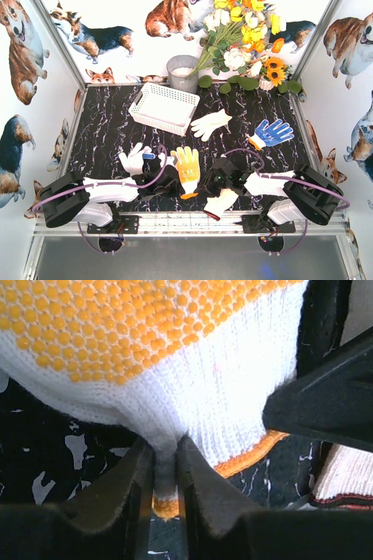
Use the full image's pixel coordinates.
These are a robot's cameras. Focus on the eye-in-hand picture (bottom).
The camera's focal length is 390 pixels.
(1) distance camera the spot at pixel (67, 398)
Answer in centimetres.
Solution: 11.8 centimetres
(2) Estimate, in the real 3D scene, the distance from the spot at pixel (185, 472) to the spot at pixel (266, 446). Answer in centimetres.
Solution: 6.6 centimetres
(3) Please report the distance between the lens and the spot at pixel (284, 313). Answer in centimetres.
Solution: 14.3 centimetres
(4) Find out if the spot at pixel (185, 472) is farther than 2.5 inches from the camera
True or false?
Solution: true
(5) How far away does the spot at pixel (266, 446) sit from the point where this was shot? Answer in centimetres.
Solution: 16.2 centimetres
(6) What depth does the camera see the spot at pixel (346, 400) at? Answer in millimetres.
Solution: 149 millimetres
